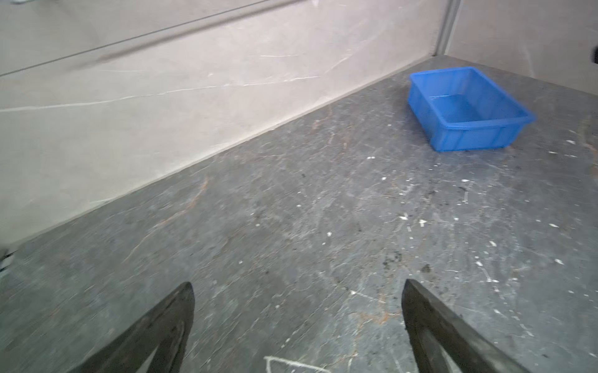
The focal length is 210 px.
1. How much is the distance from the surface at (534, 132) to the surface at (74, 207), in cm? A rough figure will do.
91 cm
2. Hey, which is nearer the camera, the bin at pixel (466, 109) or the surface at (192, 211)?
the surface at (192, 211)
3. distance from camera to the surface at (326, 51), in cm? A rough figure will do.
52 cm
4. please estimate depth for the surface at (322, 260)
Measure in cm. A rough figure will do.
29 cm
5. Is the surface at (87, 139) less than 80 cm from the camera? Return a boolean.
true
